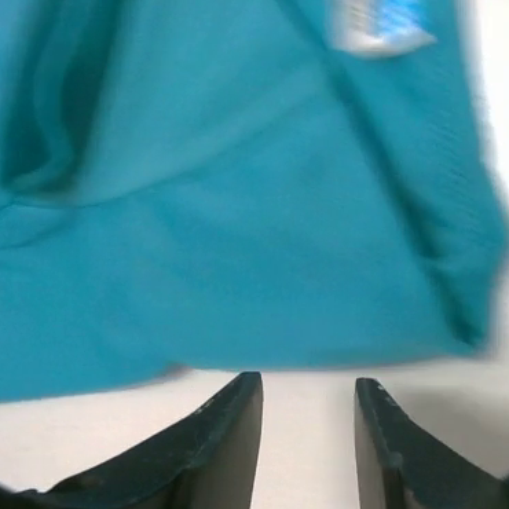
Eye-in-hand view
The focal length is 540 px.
Alignment check: must the teal cloth at (x=142, y=183) move left or right in the picture to be in line with the fixed gripper?
Answer:
Right
What is the camera-frame offset (left/right, up/down, forward/back) of the teal cloth at (x=142, y=183) relative to the small white tag at (x=377, y=25)? No need to be exact.
Answer:
Left by 92 millimeters / down by 33 millimeters / forward by 56 millimeters
